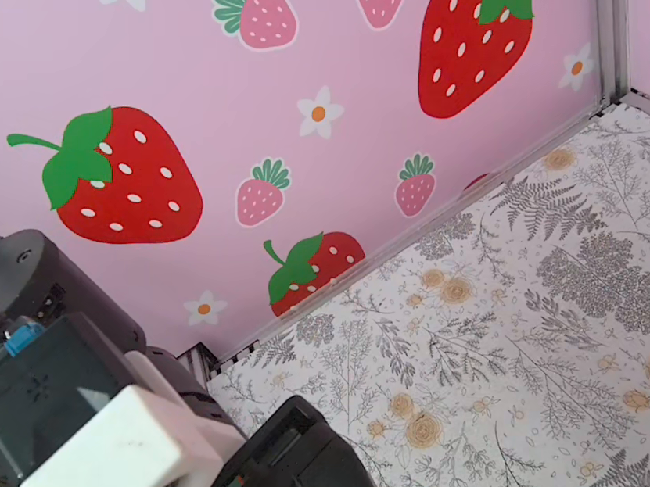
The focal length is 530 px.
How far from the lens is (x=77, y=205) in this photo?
64.3cm

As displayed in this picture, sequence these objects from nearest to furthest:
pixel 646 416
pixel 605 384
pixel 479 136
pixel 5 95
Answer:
pixel 646 416 < pixel 605 384 < pixel 5 95 < pixel 479 136

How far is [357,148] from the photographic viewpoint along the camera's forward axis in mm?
740

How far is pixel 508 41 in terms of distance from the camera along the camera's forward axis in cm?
74.0

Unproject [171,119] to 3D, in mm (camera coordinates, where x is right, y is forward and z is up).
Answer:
(-181, 633, 134)

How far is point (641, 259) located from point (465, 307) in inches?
7.90

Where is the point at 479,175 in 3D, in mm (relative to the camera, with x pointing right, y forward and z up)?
(241, 839, 96)

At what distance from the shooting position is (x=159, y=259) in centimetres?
71.7

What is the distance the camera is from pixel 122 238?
683 mm

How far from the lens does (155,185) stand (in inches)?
26.15

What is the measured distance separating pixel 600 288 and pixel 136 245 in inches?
22.55

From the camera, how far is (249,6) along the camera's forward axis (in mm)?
604

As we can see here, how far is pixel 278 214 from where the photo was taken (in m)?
0.75

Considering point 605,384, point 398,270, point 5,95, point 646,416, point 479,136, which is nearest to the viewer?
point 646,416

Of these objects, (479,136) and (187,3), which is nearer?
(187,3)

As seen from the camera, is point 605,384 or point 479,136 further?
point 479,136

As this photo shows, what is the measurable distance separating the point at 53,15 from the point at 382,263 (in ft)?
1.59

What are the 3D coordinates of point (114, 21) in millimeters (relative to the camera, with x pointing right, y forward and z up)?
(-219, 565, 212)

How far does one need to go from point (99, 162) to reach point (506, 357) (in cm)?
51.7

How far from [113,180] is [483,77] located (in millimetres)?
507

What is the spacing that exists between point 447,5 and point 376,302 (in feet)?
1.19

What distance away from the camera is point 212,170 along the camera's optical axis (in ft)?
2.24

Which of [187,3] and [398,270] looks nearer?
[187,3]
